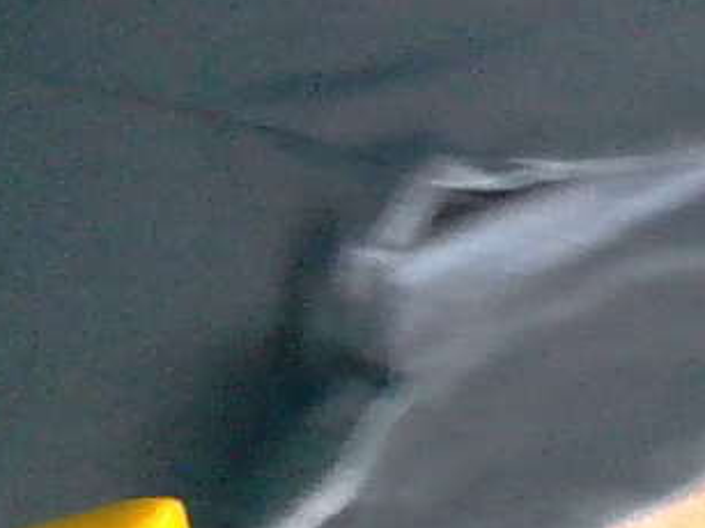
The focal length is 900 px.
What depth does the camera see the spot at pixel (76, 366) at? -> About 18.1 centimeters
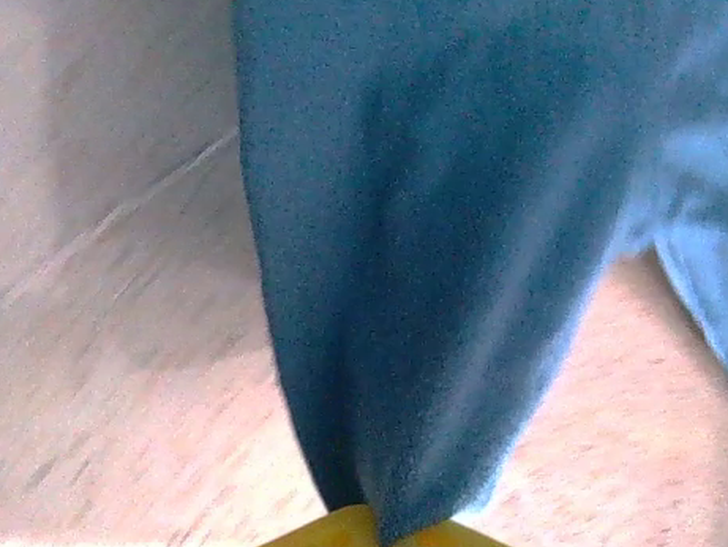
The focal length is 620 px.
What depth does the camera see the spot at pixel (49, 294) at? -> About 14.8 centimeters
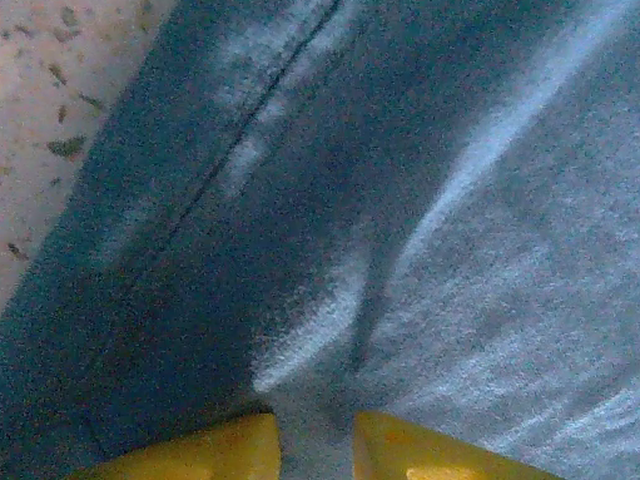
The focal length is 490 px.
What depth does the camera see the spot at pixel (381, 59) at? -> About 6.9 centimeters
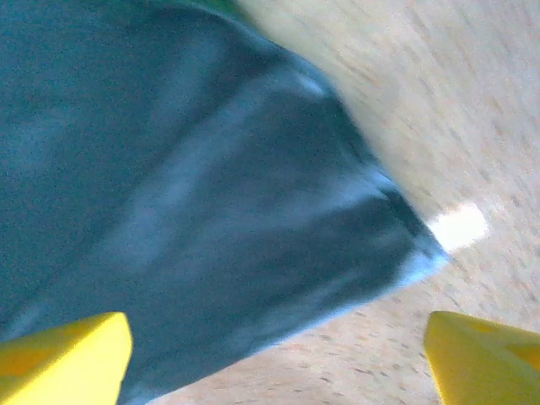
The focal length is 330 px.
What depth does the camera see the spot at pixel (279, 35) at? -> About 14.7 centimeters
